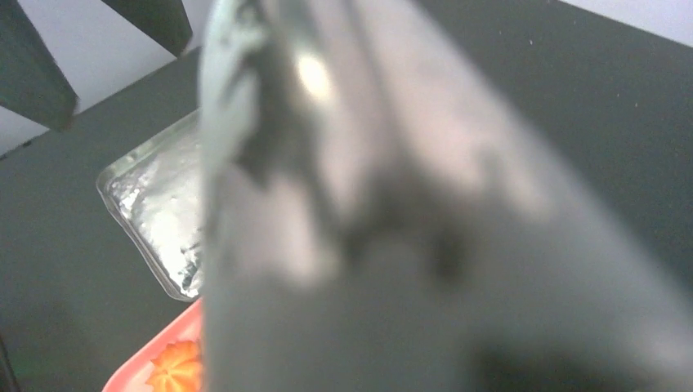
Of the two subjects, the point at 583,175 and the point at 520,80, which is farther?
the point at 520,80

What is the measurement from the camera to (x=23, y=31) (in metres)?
0.082

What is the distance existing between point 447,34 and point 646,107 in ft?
0.760

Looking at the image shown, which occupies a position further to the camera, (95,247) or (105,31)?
(105,31)

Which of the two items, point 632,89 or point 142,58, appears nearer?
point 632,89

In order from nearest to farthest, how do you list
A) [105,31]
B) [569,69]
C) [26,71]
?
[26,71] → [569,69] → [105,31]

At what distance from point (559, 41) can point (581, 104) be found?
112 millimetres

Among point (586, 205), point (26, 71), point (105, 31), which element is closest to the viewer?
point (26, 71)

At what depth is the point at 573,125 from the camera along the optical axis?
1.168 feet

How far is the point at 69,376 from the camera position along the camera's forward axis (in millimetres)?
263

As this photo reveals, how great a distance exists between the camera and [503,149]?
1.133 feet

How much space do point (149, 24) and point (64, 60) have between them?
0.396 m

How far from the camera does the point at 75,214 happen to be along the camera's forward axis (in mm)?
344

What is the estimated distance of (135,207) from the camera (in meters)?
0.341

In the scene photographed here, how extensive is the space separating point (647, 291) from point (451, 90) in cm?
25.6

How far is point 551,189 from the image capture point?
31.6 centimetres

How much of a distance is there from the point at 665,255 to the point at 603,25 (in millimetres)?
316

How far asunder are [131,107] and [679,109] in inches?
23.79

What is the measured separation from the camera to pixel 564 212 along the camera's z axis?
0.995 feet

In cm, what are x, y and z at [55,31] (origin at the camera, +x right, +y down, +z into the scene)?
(-34.0, -19.7, 41.6)

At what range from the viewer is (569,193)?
0.313m

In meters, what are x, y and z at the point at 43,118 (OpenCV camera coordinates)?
(-0.078, -0.021, 0.092)

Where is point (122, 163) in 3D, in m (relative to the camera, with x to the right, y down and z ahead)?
(-0.229, -0.035, 0.366)
